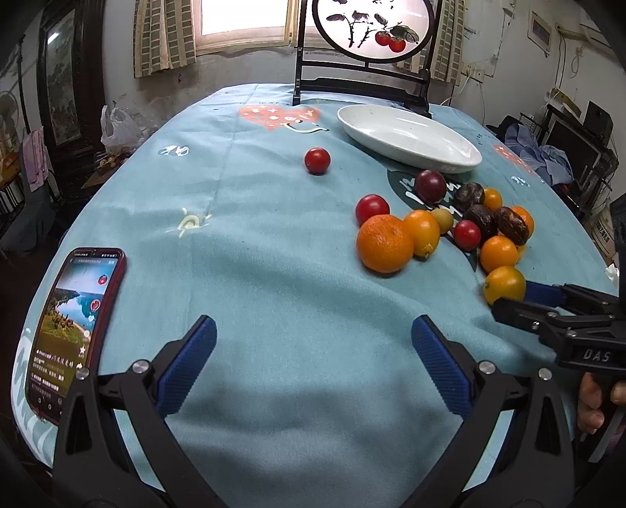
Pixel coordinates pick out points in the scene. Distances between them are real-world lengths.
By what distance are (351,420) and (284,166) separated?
0.26 meters

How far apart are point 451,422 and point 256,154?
332 millimetres

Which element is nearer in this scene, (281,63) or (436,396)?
(436,396)

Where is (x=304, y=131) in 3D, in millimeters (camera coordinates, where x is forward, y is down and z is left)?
(351, -186, 13)

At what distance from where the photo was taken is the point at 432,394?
11.2 centimetres

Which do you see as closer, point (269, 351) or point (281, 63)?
point (269, 351)

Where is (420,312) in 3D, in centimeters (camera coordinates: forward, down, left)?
(14.0, 4.1, -6.9)

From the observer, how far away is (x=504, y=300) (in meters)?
0.13

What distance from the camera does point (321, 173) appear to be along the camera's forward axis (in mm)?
271

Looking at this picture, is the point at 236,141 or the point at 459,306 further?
the point at 236,141

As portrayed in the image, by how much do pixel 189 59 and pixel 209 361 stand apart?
126.5cm

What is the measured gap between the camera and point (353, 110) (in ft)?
1.30

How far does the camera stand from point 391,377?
12.2cm

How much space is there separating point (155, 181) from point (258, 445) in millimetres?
282

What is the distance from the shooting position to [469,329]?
0.14m

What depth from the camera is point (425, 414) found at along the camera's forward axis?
0.10 m

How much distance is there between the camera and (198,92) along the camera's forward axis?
0.96 m

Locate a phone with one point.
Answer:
(74,332)

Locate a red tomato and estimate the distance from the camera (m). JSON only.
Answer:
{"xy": [372, 208], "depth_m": 0.199}
